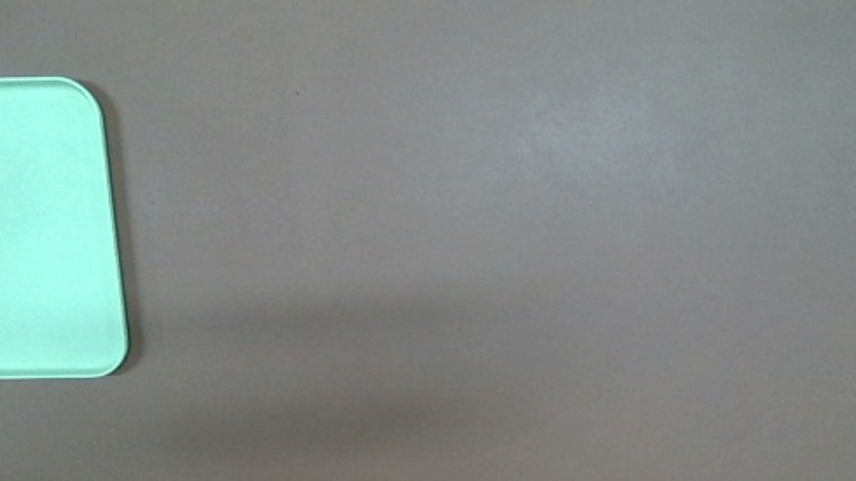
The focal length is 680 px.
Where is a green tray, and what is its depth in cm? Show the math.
Location: (11, 237)
Edges: (15, 79), (15, 376)
Apparent size = 376 − 79 = 297 px
True size ≈ 26.9 cm
Depth = focal length × true size / apparent size = 680 × 26.9 / 297 = 61.6 cm
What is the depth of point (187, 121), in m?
0.587
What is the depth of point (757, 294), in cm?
60.6
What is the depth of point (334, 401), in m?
0.638
